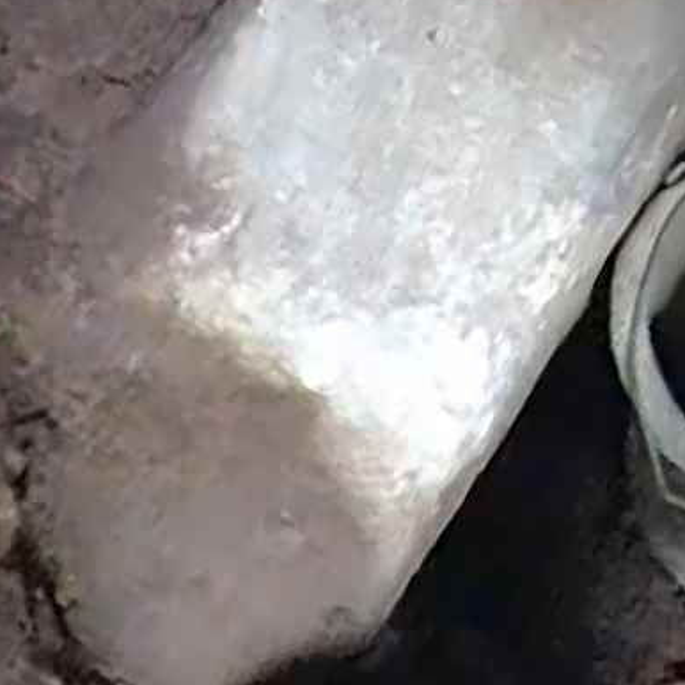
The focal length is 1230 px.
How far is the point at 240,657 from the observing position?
624 mm

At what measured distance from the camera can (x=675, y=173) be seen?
0.63m

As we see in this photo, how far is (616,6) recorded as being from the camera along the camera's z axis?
0.52m

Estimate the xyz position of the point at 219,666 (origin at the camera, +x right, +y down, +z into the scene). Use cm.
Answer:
(-5.7, 15.3, 62.5)

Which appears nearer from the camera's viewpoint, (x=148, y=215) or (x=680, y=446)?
(x=680, y=446)

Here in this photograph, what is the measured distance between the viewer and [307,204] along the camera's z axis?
0.58m

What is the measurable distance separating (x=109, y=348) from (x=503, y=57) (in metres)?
0.25

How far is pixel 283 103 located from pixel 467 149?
0.10 metres

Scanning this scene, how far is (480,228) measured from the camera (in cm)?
55.0

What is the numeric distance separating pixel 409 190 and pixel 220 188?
99mm

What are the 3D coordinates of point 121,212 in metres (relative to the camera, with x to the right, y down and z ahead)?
(-0.109, -0.066, 0.627)

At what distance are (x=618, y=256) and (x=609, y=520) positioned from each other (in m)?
0.17

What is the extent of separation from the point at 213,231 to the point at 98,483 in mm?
139

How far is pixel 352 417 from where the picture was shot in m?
0.59

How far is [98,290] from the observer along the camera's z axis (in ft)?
2.08

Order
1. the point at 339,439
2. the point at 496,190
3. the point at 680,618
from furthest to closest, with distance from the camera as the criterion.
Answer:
the point at 680,618
the point at 339,439
the point at 496,190

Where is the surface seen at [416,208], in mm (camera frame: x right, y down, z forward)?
(34, -61, 560)

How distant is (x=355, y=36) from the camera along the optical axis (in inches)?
22.08

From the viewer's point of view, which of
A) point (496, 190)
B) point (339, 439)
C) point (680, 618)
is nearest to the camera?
point (496, 190)

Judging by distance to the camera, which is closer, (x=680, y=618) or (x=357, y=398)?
(x=357, y=398)

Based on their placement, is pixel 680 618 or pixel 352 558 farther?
pixel 680 618

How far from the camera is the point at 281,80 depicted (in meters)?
0.58

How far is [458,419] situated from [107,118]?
0.24m
